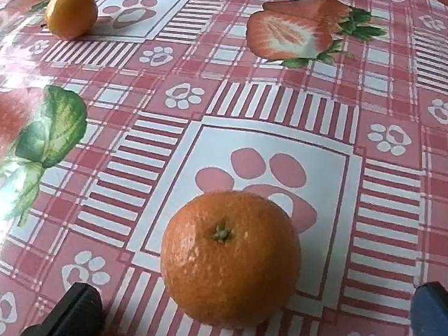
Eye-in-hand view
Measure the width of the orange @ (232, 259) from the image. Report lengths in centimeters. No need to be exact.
4 centimeters
